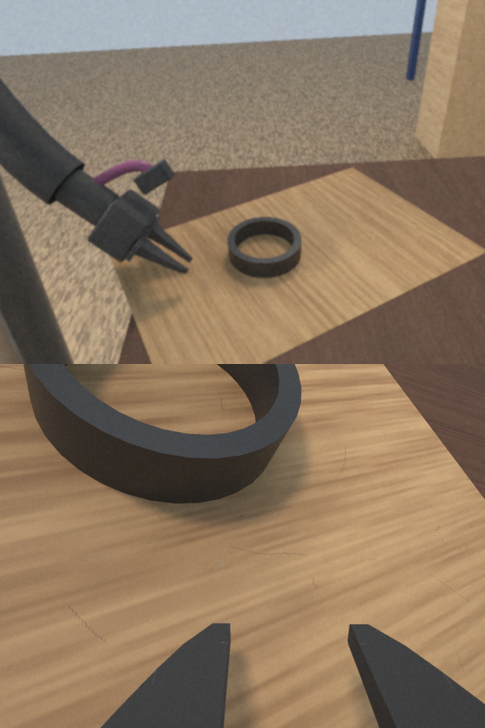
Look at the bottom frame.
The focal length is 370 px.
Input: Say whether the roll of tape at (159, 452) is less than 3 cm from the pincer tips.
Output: No
